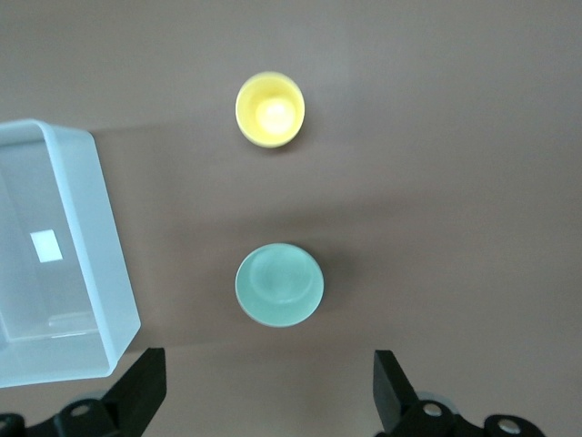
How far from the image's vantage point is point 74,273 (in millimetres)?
528

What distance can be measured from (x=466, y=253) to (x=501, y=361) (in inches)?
7.51

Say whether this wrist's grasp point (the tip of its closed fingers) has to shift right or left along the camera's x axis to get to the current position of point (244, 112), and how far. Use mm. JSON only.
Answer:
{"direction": "left", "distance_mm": 50}

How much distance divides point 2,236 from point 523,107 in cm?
75.4

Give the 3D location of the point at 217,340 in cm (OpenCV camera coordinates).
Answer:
(-11.9, 18.5, 54.8)

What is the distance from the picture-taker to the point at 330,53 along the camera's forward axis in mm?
450

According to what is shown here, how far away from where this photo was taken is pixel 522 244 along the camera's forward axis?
0.498 m

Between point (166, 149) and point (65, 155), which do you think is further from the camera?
point (166, 149)

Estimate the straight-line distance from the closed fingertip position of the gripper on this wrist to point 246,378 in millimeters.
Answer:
444

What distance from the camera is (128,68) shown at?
460 mm

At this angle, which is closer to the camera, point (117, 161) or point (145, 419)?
point (145, 419)

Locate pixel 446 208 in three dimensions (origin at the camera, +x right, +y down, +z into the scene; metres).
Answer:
(0.214, -0.019, 0.490)

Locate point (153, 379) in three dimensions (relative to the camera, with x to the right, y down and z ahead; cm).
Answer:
(-5.5, 6.1, 13.6)

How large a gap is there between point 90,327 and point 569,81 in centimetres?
76.2

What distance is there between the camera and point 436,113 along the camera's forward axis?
46.2 centimetres

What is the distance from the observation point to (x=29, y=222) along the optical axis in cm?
51.1

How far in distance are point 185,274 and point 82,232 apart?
15.4 cm

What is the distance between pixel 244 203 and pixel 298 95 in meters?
0.170

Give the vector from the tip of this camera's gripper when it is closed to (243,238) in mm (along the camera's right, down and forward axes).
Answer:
(-63, -40, 345)

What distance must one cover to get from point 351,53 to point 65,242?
0.484 metres

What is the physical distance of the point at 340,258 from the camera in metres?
0.512

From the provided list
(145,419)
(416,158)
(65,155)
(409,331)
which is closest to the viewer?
(145,419)

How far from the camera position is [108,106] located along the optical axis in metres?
0.472

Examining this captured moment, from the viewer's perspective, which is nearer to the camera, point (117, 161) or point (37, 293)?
point (117, 161)

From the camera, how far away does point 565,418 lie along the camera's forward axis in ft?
1.842

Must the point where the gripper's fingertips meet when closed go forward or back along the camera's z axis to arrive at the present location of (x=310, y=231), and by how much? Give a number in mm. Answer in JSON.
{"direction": "forward", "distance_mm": 340}

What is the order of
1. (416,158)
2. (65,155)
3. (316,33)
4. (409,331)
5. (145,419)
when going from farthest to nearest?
(409,331) → (416,158) → (316,33) → (65,155) → (145,419)
